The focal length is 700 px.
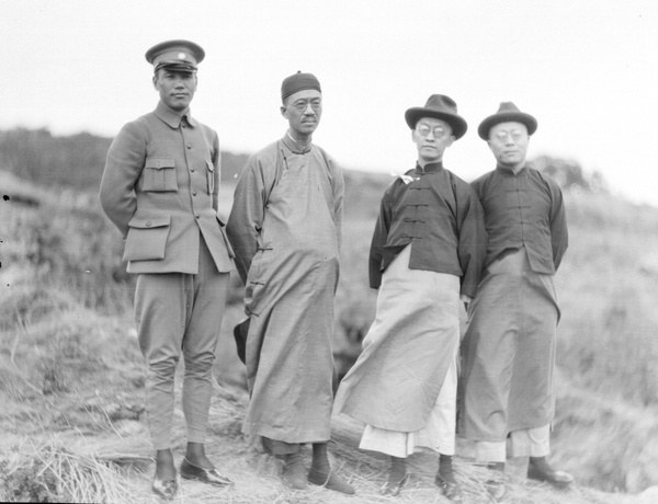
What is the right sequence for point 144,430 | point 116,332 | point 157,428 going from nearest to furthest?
point 157,428, point 144,430, point 116,332

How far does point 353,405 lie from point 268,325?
0.67m

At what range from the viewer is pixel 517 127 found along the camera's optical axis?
4.14 m

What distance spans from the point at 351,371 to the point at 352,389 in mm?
103

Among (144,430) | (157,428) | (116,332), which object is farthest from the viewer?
(116,332)

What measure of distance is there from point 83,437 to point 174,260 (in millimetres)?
1275

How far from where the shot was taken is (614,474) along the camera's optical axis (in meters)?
4.88

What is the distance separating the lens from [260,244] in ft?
13.0

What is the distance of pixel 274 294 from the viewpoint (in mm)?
3865

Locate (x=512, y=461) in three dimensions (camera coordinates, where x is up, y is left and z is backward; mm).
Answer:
(-1270, -1111, -4230)

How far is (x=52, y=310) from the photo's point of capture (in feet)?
16.2

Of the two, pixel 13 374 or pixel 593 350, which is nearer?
pixel 13 374

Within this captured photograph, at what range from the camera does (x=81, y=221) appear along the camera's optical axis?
5.73 meters

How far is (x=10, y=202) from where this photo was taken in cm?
540

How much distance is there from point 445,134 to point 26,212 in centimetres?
339

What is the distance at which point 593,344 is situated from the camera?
223 inches

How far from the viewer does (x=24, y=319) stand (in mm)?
4801

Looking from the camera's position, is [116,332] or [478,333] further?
[116,332]

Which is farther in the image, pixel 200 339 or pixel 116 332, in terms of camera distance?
pixel 116 332

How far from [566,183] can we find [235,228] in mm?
4096

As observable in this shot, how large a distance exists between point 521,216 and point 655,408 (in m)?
2.26

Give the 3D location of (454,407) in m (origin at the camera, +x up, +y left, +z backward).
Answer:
(-0.87, -0.70, -3.91)

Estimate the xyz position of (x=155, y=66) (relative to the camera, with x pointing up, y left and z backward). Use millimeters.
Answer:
(990, 926, -3727)
